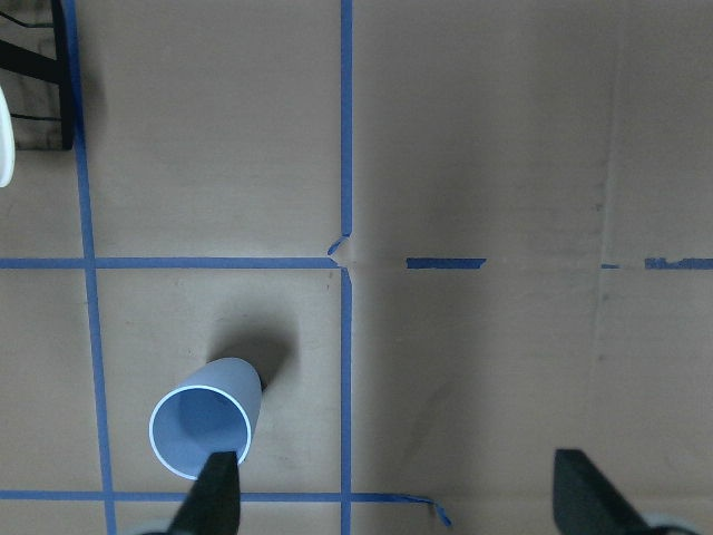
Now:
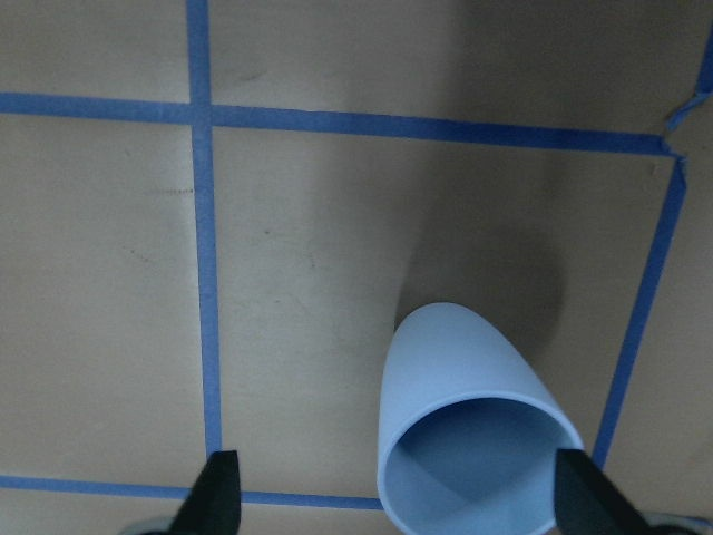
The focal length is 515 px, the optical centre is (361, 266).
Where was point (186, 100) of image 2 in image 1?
[82, 256]
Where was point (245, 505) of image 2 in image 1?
[126, 504]
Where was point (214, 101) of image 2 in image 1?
[96, 256]
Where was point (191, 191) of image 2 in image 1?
[85, 302]
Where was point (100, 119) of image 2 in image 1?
[37, 268]
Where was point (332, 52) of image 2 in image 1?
[153, 229]
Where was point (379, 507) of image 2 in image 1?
hidden
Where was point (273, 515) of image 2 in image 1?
[145, 510]
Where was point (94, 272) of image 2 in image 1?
[32, 351]
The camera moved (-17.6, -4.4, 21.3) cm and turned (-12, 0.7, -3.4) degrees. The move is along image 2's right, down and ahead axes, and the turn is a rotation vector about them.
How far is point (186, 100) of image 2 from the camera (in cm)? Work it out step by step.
Same point in image 1: (82, 256)
Lens distortion: small
Corrected for the turn = (82, 256) rotated by (12, -0.7, 3.4) degrees = (70, 128)
Parallax in x = 70 - 186 = -116 px
Pixels from centre = 70 - 361 = -291 px
Depth = (focal length * move right - pixels from centre * move ahead) / parallax = (515 * (-17.6) - (-291) * 21.3) / (-116) = (-9064 - (-6198.3)) / (-116) = -2865.7 / (-116) = 24.7 cm
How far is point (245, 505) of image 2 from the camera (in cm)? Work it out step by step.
Same point in image 1: (126, 504)
Lens distortion: small
Corrected for the turn = (126, 504) rotated by (12, -0.7, 3.4) degrees = (125, 371)
Parallax in y = 371 - 505 = -134 px
Pixels from centre = 371 - 266 = 105 px
Depth = (focal length * move down - pixels from centre * move ahead) / parallax = (515 * (-4.4) - 105 * 21.3) / (-134) = (-2266 - 2236.5) / (-134) = -4502.5 / (-134) = 33.6 cm
